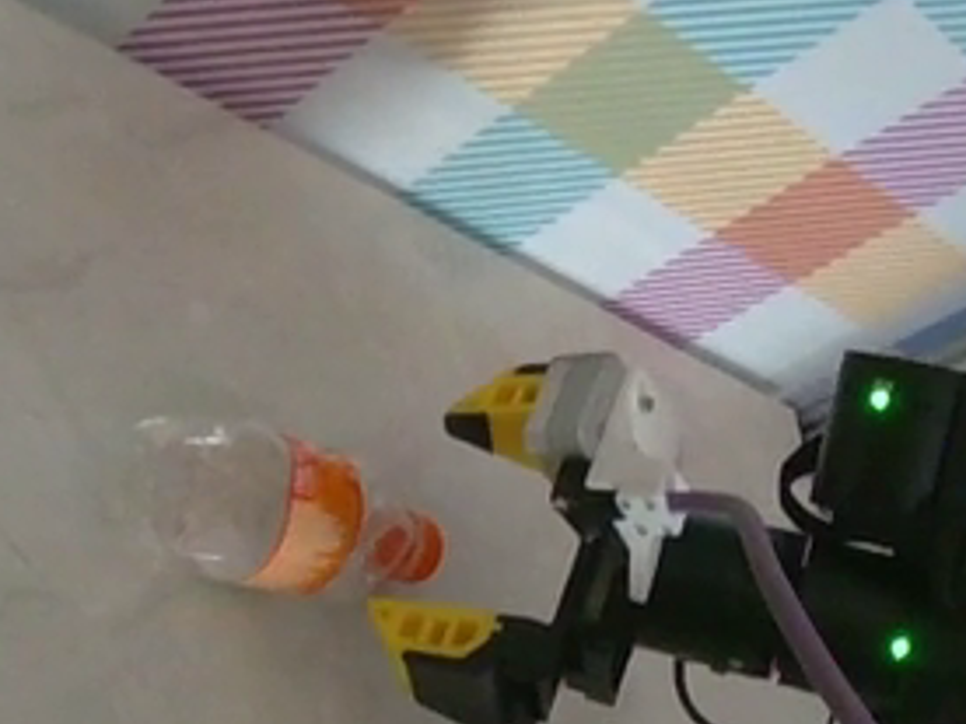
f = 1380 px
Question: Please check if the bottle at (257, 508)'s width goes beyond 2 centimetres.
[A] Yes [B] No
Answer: [A] Yes

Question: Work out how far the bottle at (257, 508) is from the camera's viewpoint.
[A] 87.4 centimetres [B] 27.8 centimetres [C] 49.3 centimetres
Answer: [C] 49.3 centimetres

